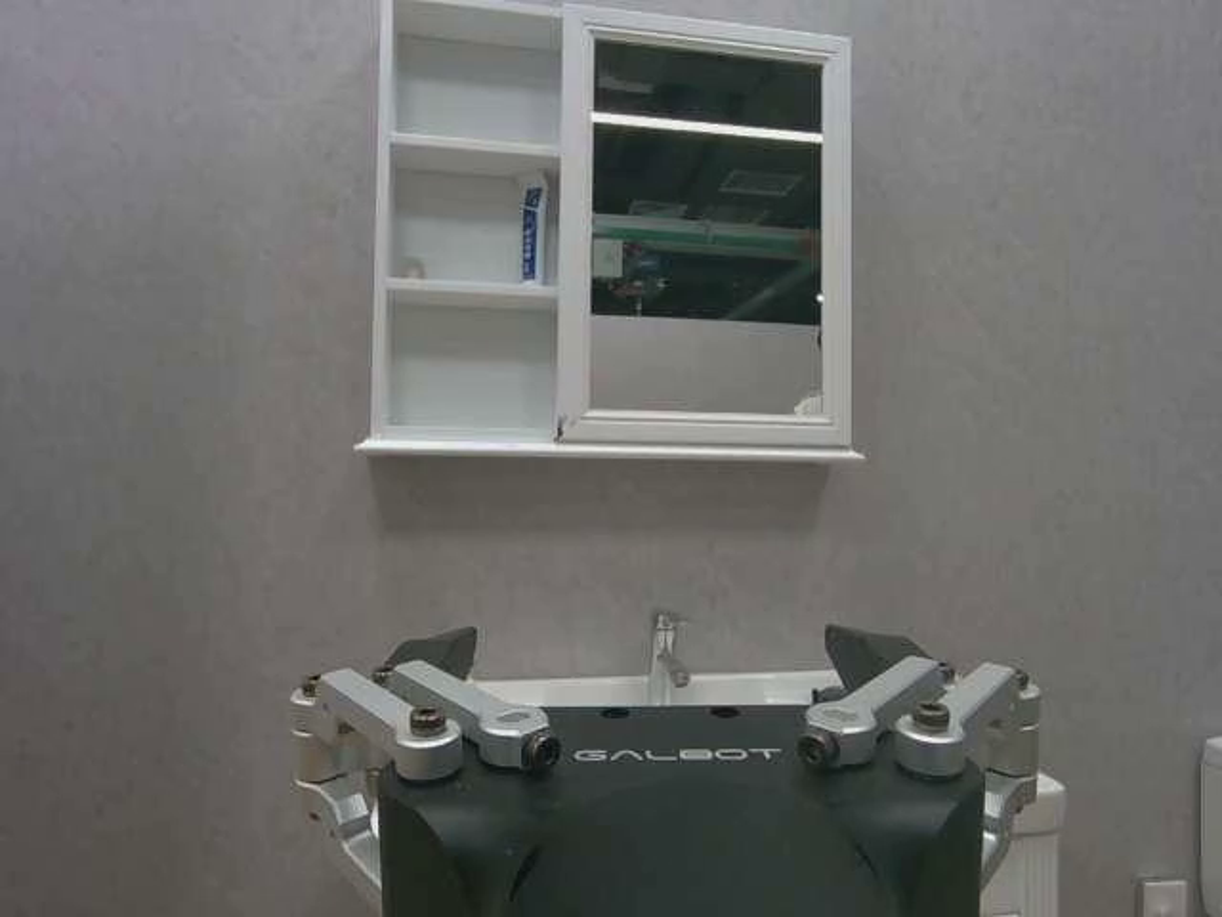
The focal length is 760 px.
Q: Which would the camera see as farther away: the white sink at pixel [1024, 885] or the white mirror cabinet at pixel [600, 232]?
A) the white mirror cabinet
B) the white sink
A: A) the white mirror cabinet
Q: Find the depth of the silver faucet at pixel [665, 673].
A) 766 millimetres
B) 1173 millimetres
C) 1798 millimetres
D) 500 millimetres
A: B) 1173 millimetres
